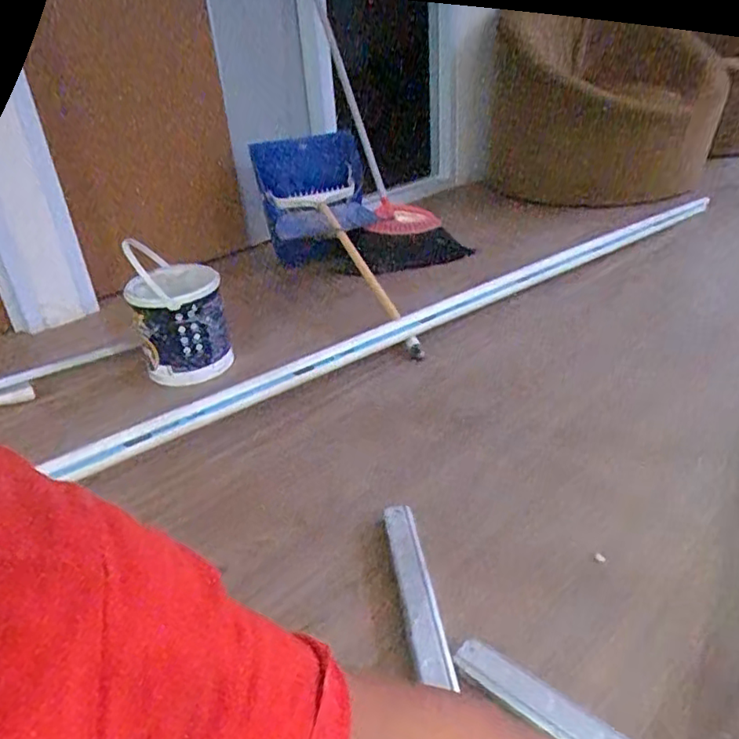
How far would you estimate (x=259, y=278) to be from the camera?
1.600 metres

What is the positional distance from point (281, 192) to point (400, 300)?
41.8 cm

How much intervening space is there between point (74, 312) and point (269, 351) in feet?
1.592

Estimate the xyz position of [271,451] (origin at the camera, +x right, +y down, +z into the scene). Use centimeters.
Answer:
(-17.5, 14.7, 108.8)

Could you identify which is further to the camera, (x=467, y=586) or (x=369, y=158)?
(x=369, y=158)

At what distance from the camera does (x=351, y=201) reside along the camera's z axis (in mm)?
1554

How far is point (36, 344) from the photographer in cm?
135.5

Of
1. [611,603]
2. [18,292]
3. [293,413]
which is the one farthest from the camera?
[18,292]

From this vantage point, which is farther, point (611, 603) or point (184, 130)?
point (184, 130)

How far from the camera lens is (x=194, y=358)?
44.12 inches

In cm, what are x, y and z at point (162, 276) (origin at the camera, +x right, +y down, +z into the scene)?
(-38.0, -17.1, 111.8)

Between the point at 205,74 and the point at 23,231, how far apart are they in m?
0.582

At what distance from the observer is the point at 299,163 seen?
1575mm

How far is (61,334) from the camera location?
1.373 meters

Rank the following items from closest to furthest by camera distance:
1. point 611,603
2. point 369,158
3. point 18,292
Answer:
1. point 611,603
2. point 18,292
3. point 369,158

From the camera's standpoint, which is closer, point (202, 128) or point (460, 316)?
point (460, 316)

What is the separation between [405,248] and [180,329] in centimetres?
74.8

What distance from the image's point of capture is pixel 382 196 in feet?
5.055

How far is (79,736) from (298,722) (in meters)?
0.120

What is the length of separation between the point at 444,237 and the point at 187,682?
4.817 ft

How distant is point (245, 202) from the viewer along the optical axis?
155.1cm

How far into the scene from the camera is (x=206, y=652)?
0.241m

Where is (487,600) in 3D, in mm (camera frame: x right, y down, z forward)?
(148, 290, 762)
